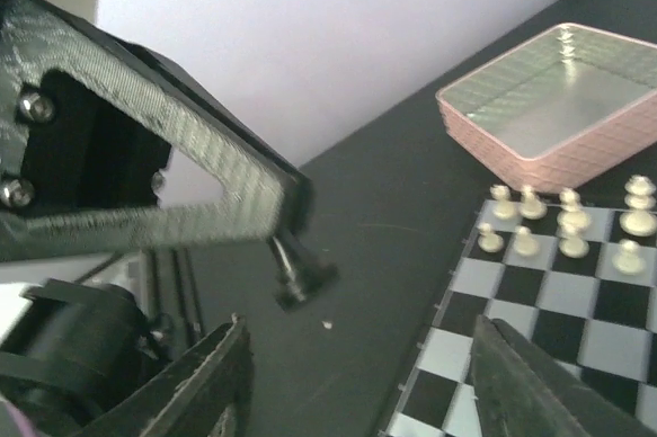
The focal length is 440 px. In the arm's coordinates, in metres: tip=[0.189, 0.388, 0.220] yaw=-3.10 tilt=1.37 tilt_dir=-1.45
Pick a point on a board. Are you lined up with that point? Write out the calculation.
Board: pixel (632, 336)
Going straight down, the gripper lands: below the picture
Gap right in the picture ≈ 0.094 m
Gap up in the picture ≈ 0.097 m
Picture right, in the arm's axes = (cos(yaw), sin(yaw)) = (cos(-3.10), sin(-3.10)) = (-0.999, -0.042)
Picture up, in the arm's axes = (-sin(yaw), cos(yaw)) = (0.042, -0.999)
Move = gap right * picture right + gap up * picture up = 0.094 * (-0.999, -0.042) + 0.097 * (0.042, -0.999) = (-0.090, -0.101) m
New position = tip + move = (0.189, 0.388) + (-0.090, -0.101) = (0.099, 0.287) m
Length of the move = sqrt((-0.090)^2 + (-0.101)^2) = 0.135 m
Lined up (within 0.02 m)? 0.135 >= 0.02, so no
